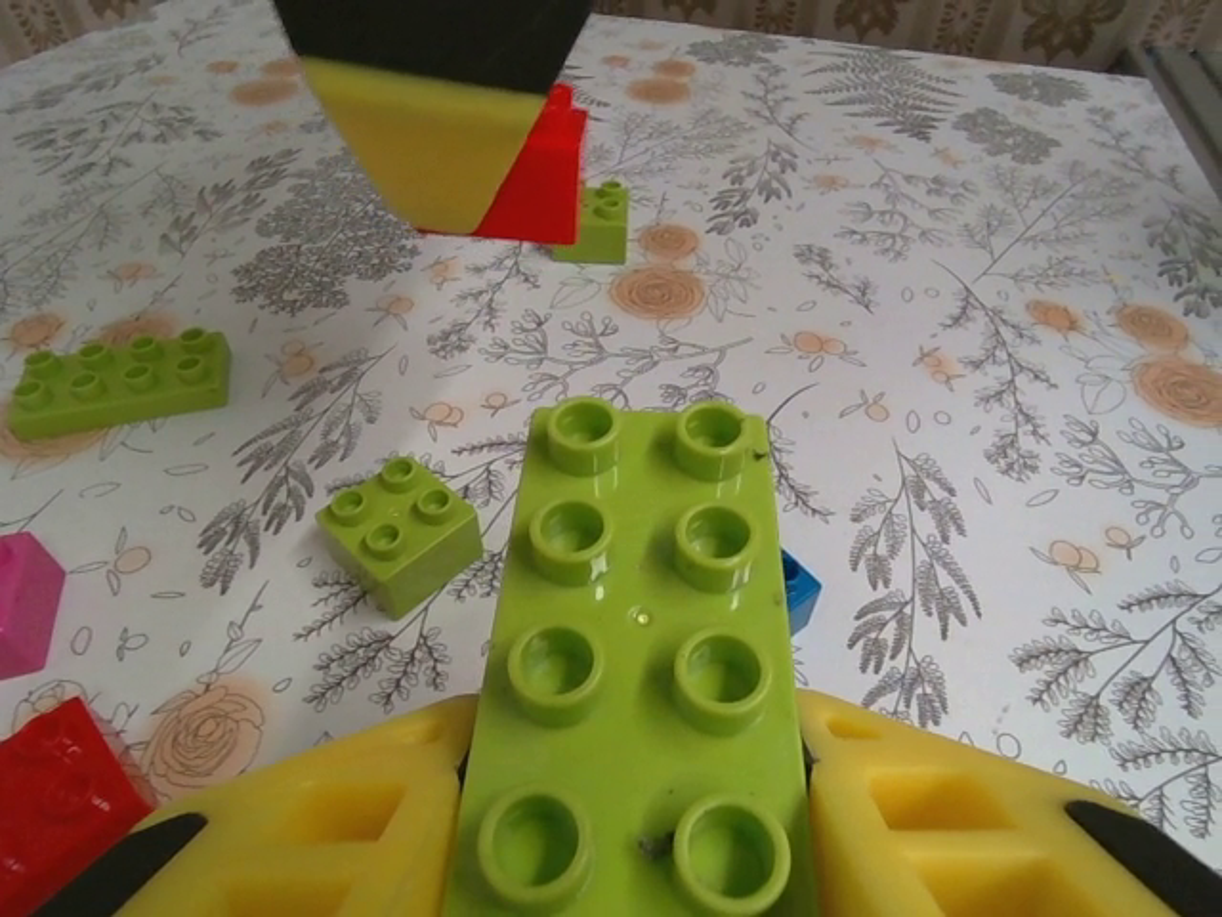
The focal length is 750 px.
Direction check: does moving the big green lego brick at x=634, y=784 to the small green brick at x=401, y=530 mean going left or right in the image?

left

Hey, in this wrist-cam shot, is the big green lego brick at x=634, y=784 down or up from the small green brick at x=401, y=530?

down

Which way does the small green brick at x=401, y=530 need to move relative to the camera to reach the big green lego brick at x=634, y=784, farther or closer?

closer

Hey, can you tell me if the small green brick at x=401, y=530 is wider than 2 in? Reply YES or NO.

NO

